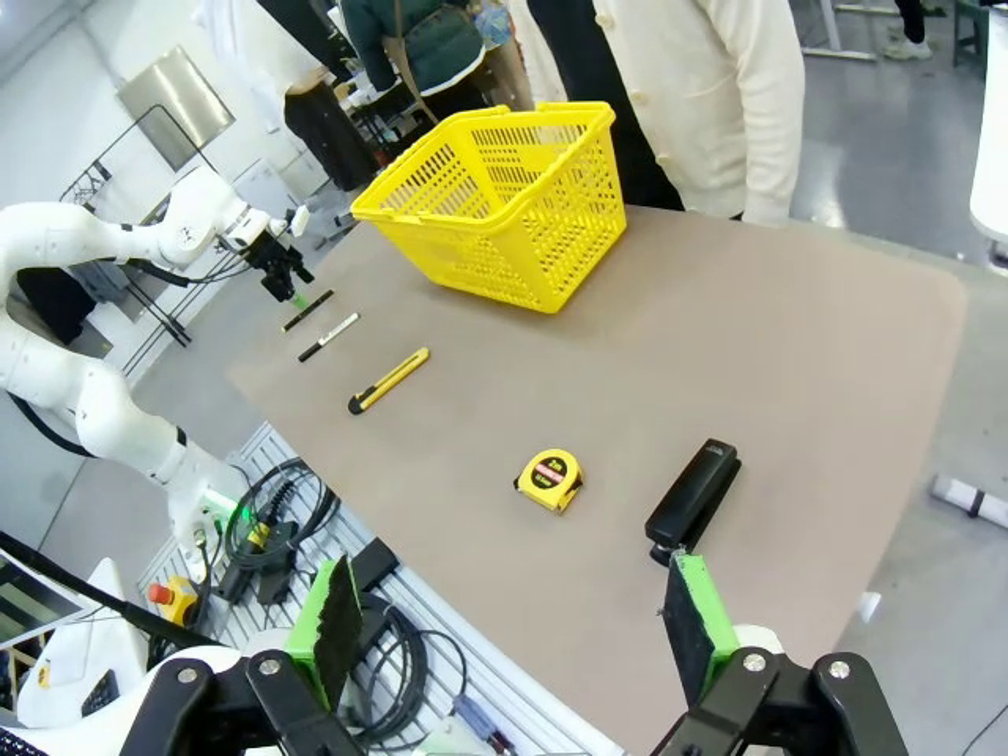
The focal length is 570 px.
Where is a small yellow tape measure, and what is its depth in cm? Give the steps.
Pixel: (552, 479)
Endpoints: (536, 500), (569, 452)
Span in the image = sqrt((569 - 536)^2 + (500 - 452)^2) = 58 px
Physical span ≈ 6.0 cm
Depth = focal length * physical span / span in the image = 570 * 6.0 / 58 = 59.0 cm
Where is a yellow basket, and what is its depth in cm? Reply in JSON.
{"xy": [452, 197], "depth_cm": 91.5}
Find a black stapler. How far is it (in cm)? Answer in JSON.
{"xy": [690, 503], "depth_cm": 45.7}
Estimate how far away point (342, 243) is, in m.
1.238
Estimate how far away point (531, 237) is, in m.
0.640
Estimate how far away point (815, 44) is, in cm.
262.3
